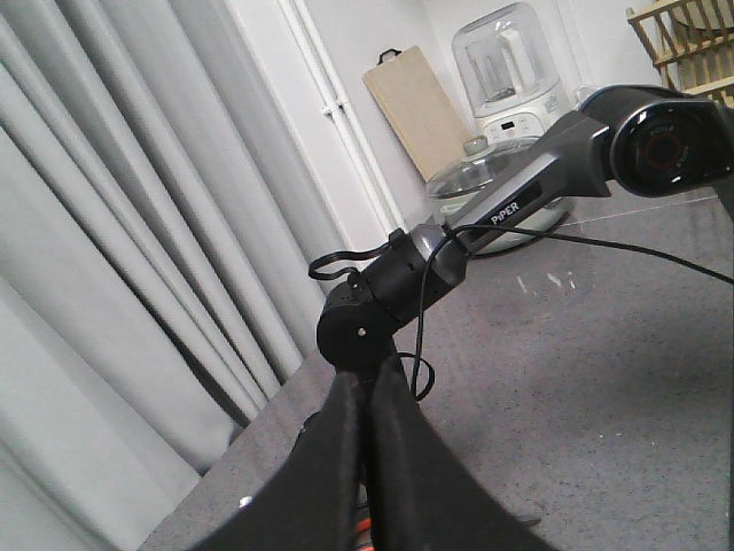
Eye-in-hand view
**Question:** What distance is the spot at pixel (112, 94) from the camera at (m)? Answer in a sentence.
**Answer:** Along the camera's viewing axis, the spot at pixel (112, 94) is 0.820 m out.

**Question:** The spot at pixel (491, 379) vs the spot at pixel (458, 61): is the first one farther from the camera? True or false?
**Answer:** False.

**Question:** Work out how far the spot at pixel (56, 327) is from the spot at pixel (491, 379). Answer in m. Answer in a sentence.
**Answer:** The Euclidean distance from the spot at pixel (56, 327) to the spot at pixel (491, 379) measures 0.548 m.

